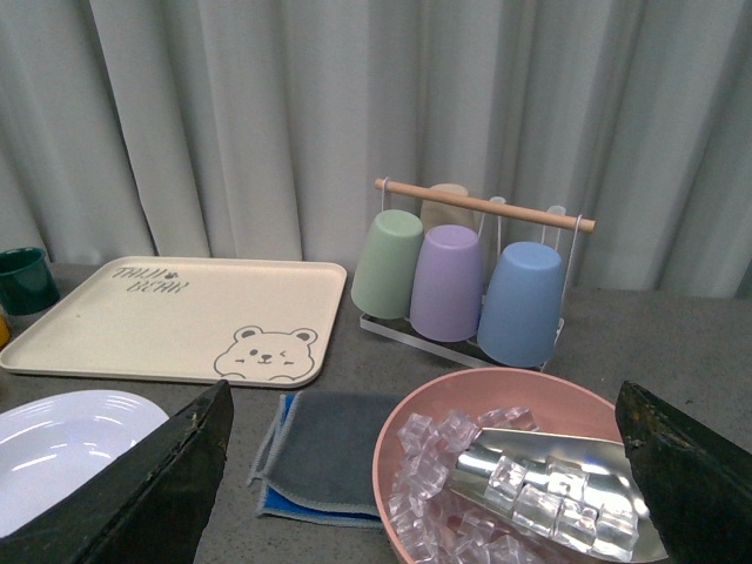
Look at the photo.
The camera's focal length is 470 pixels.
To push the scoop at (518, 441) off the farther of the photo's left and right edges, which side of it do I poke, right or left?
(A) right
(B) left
(A)
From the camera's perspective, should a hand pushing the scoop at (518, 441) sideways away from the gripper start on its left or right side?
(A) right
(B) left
(B)
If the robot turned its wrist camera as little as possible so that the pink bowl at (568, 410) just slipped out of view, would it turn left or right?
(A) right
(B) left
(B)
